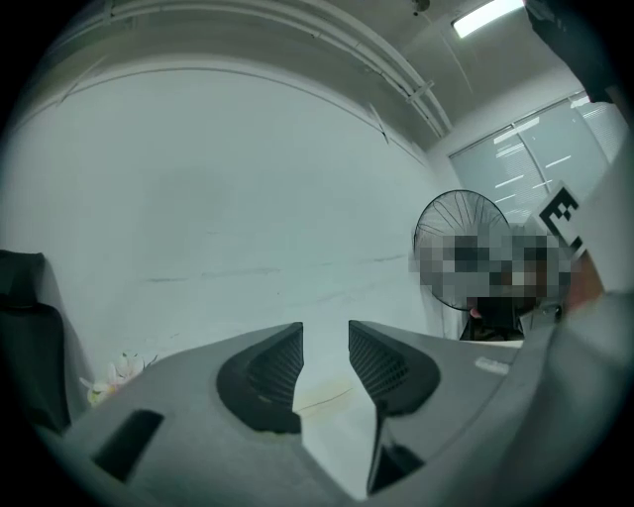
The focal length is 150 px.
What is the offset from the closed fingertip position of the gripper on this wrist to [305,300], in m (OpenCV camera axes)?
(-0.047, 0.087, 0.306)

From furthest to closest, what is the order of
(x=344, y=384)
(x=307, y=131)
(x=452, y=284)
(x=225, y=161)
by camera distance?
(x=452, y=284) > (x=307, y=131) > (x=344, y=384) > (x=225, y=161)

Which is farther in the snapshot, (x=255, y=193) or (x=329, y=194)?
(x=329, y=194)

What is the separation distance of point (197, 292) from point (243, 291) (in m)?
0.109

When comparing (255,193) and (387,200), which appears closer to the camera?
(255,193)

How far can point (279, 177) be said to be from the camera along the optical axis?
455mm

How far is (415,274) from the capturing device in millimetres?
751

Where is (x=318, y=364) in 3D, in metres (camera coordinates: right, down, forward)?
(-0.003, 0.343, 0.389)

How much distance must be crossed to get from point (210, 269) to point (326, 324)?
14.01 inches

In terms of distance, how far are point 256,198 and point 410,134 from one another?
8.205 ft

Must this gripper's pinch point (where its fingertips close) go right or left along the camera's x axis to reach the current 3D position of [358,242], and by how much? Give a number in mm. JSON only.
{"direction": "right", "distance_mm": 143}

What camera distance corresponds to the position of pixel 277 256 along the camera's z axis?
403 millimetres

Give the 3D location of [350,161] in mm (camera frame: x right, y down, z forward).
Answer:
(152, -445, 667)

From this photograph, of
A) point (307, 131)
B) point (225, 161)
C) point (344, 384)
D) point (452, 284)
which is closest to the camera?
point (225, 161)

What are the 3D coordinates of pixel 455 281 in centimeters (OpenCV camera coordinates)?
(79.6, 17.7, 69.1)

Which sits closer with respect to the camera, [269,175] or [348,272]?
[269,175]

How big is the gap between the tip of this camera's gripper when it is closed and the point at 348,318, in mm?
415

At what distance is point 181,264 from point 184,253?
0.029m

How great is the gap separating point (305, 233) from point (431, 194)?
5.019ft

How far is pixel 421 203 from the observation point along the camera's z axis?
103.6cm

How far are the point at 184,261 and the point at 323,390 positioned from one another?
21.25 inches

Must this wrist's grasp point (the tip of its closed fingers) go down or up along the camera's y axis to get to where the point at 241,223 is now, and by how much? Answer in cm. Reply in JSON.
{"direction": "up", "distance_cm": 12.9}

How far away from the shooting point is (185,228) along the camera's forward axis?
29.3 centimetres

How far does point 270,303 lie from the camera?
1.202 feet

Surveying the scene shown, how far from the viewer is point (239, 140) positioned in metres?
0.404

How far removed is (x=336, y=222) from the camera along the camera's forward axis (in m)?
0.536

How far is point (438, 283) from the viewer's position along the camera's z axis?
0.720 metres
